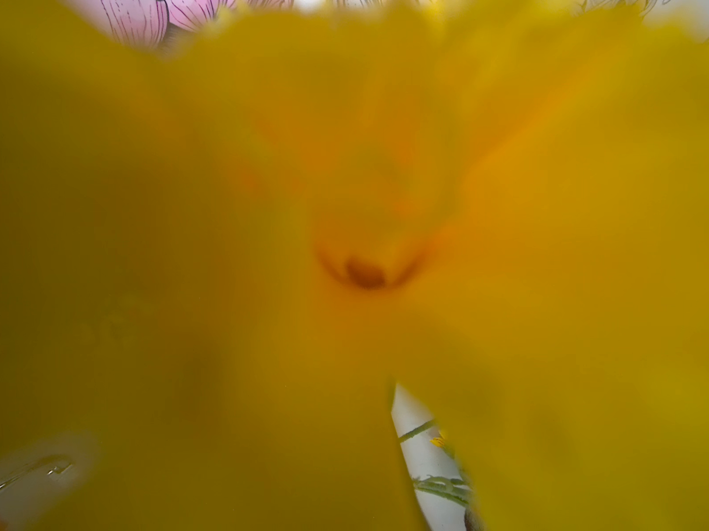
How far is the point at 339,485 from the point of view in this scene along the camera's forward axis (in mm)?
67

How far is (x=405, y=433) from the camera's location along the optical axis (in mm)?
82

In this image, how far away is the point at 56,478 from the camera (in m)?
0.050

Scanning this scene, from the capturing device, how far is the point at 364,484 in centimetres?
6.5

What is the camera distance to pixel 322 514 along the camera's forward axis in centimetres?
6.1
